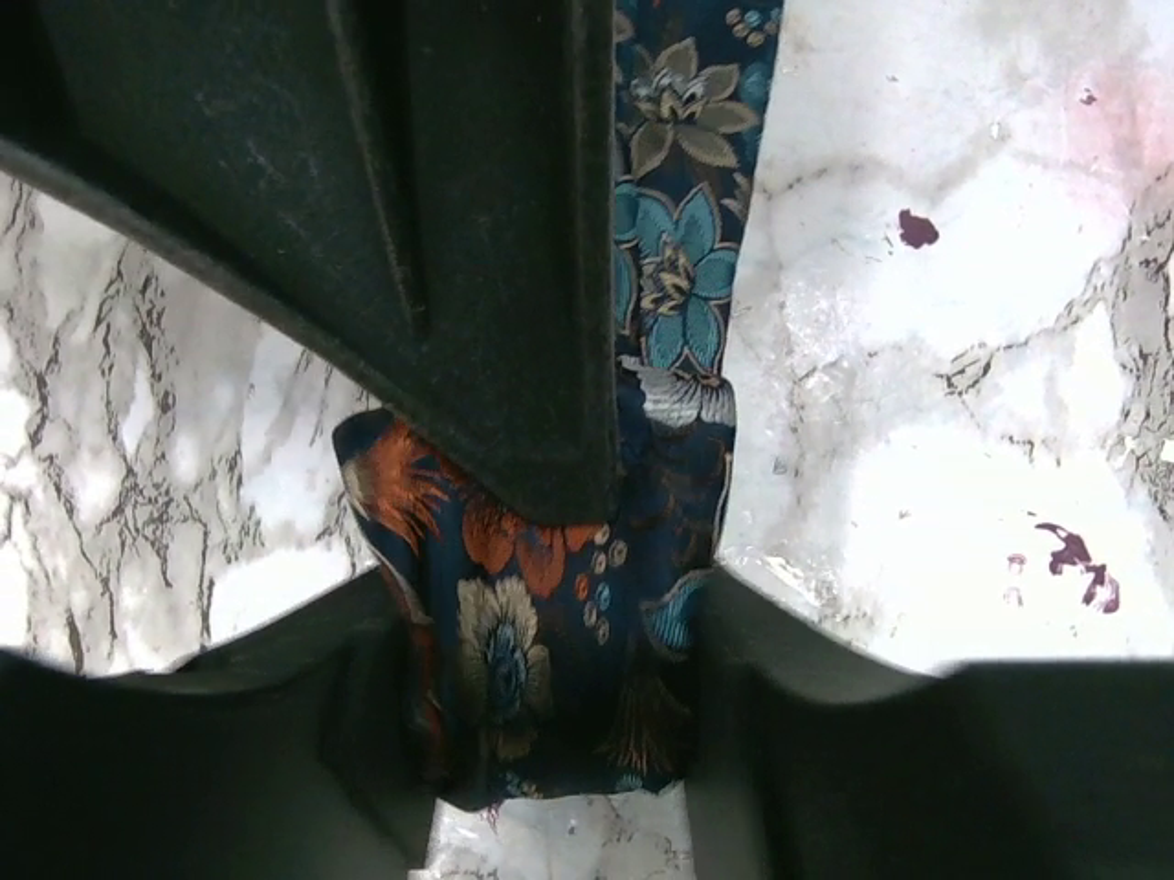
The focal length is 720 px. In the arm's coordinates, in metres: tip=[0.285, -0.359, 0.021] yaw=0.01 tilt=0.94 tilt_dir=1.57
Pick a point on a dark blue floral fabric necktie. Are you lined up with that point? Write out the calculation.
Dark blue floral fabric necktie: at (553, 686)
Where the gripper would land if lowered vertically: (561, 539)
Error right in the image ≈ 0.001 m
Error up in the image ≈ -0.019 m
Image right, in the arm's axes = (cos(yaw), sin(yaw)) = (cos(0.01), sin(0.01)) = (1.000, 0.010)
Image up, in the arm's axes = (-sin(yaw), cos(yaw)) = (-0.010, 1.000)
Move = error right * image right + error up * image up = 0.001 * (1.000, 0.010) + (-0.019) * (-0.010, 1.000) = (0.001, -0.019) m
New position = tip + move = (0.285, -0.359) + (0.001, -0.019) = (0.286, -0.378) m
Length of the move = sqrt(0.001^2 + (-0.019)^2) = 0.019 m
Lined up (within 0.02 m)? 0.019 < 0.02, so yes
